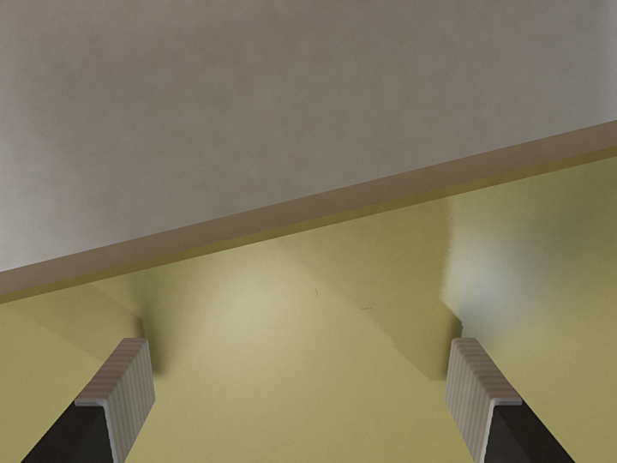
What's nearer the fingertips, pixel x=65, y=377 or pixel x=361, y=387?

The answer is pixel x=361, y=387.

What's the along-axis gap between the gripper tips and pixel x=272, y=418?

0.006m more.

Say the move that gets the fingers lined up with pixel x=272, y=418.

The offset is 0.009m to the left and 0.022m down.

